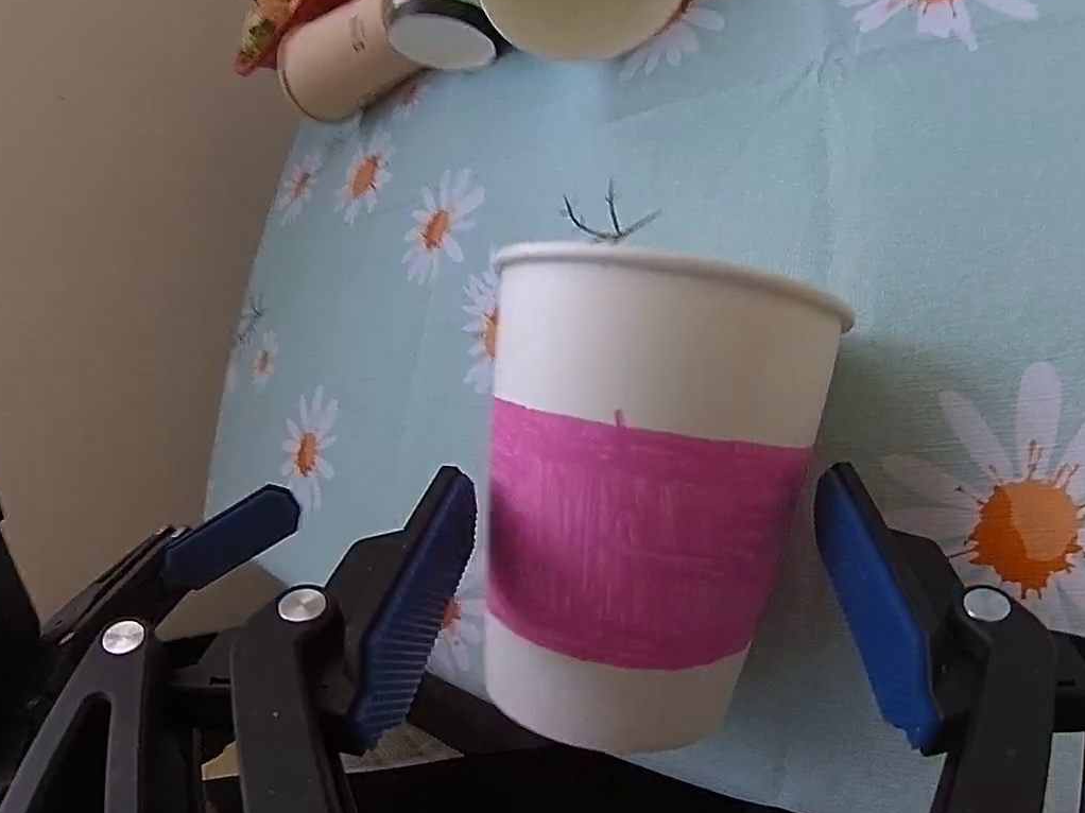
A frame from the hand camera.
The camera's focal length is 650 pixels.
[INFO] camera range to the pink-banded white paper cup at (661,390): 4.0 inches
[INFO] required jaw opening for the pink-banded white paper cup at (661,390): 2.2 inches
